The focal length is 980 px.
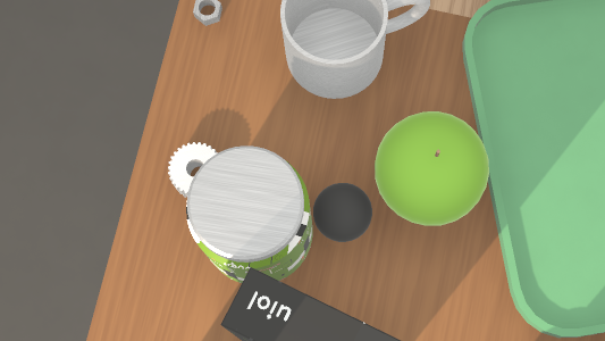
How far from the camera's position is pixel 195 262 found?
0.727 meters

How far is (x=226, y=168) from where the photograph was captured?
0.628 metres

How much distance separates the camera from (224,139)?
748mm

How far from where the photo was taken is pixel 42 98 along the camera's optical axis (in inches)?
58.96

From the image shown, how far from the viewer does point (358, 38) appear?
760mm

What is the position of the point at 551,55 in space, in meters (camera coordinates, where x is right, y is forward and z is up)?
(0.192, 0.752, 0.089)

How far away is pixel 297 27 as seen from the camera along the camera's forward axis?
76.3cm

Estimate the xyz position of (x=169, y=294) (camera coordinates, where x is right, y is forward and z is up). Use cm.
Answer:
(-9.6, 72.2, -9.0)

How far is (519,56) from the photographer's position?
0.753 meters

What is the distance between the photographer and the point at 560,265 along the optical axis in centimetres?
71.3

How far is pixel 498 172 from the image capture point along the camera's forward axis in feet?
2.401
